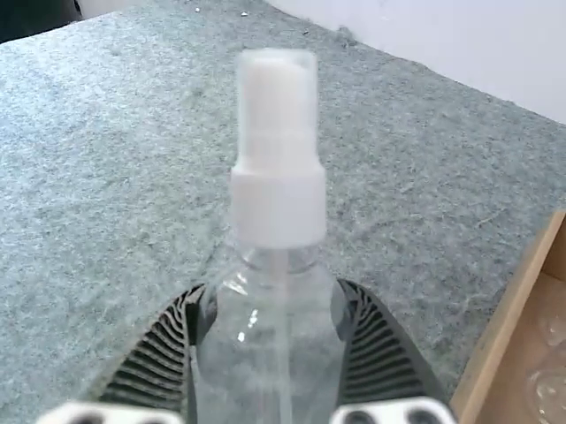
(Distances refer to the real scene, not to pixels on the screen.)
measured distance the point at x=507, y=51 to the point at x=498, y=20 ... 2.9 cm
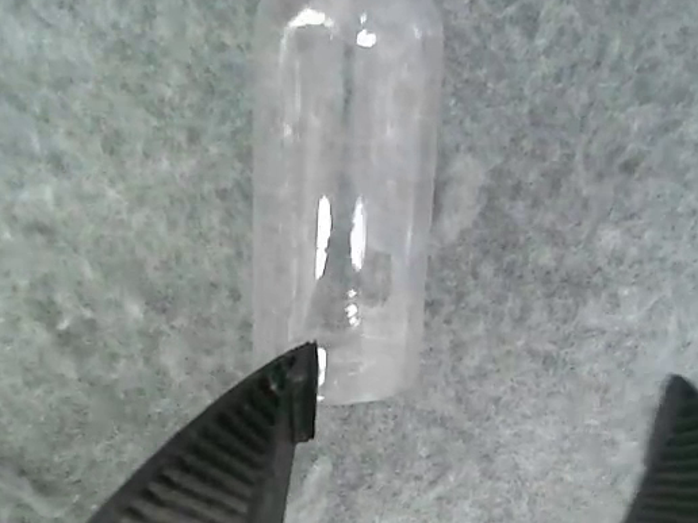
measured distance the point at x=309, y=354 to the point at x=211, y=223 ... 5.6 cm
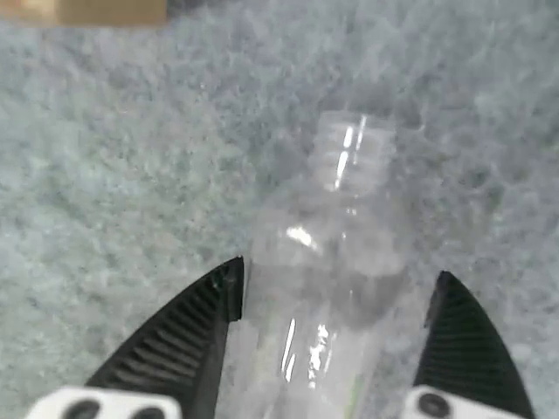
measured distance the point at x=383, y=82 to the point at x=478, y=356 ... 7.4 cm
